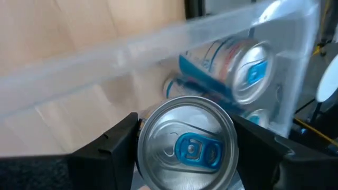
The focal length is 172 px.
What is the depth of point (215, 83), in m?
0.142
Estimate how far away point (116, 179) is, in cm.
6.6
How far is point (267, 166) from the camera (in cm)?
7.1
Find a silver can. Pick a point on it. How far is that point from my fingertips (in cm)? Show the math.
Where the fingertips would meet: pixel (184, 123), depth ≈ 10.9 cm
Silver can: pixel (186, 142), depth ≈ 8.5 cm
Ahead = object depth − fingertip depth = 8.5 − 10.9 = -2.4 cm
Right of the fingertips ≈ -0.1 cm
Down from the fingertips ≈ 0.6 cm
Straight-line distance = √(ahead² + right² + down²) = √((-2.4)² + (-0.1)² + 0.6²) = 2.5 cm
